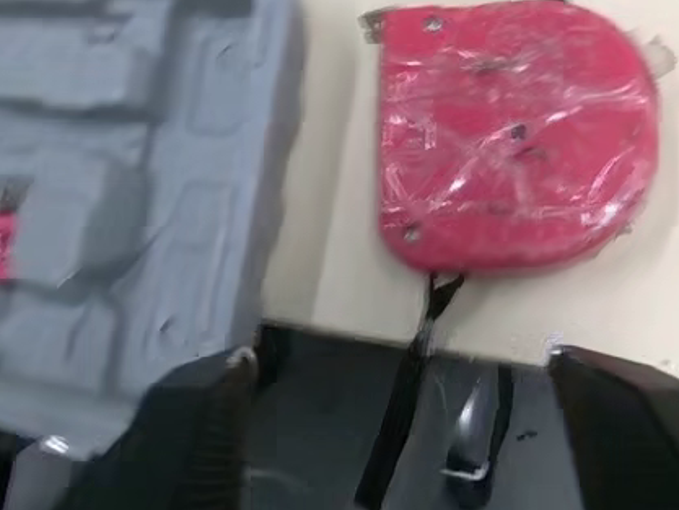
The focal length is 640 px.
range offset point (100, 250) behind point (232, 501) (mm): 75
range offset point (207, 194) behind point (240, 333) (mm): 25
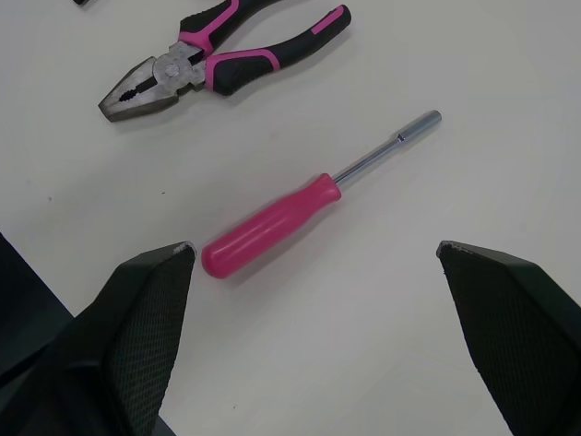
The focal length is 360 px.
range offset the pink driver at (272, 225) behind point (506, 335) (mm): 121
